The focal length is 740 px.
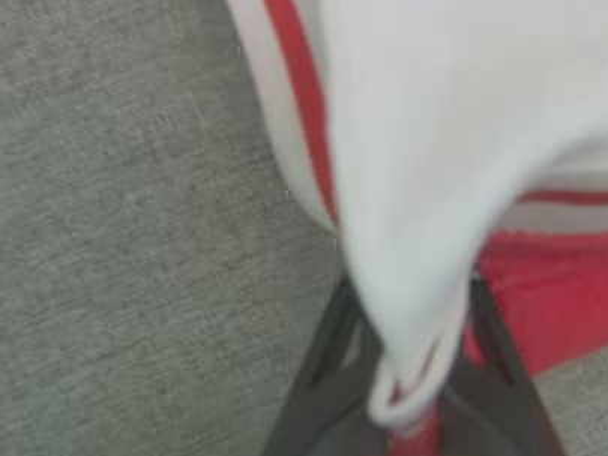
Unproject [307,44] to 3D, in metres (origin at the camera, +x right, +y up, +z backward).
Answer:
(0.001, 0.032, -0.126)

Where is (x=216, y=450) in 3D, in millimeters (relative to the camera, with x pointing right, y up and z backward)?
(-15, -39, -130)

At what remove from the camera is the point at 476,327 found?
87 mm

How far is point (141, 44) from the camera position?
12.9cm

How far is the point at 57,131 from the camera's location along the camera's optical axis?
12.9 centimetres

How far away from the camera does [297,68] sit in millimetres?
126

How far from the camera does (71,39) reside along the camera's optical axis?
0.129 metres

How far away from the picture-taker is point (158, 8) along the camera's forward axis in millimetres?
129

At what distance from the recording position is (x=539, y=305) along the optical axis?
0.412 ft

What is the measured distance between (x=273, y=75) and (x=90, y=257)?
4.4cm

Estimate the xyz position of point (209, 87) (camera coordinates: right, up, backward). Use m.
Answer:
(-0.016, 0.024, -0.129)

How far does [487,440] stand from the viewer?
71 mm

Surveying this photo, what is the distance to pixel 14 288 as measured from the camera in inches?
5.10
